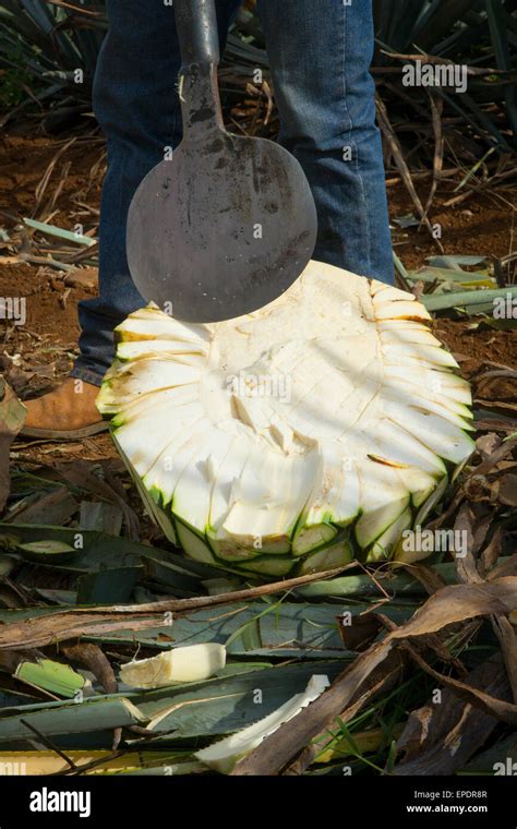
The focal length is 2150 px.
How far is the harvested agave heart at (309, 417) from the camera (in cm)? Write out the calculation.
Edge pixels: (101, 412), (472, 412)
True span ≈ 32.9 cm
Apparent span = 472 - 101 = 371 px
Depth = focal length * true span / apparent span = 2150 * 32.9 / 371 = 190.7 cm
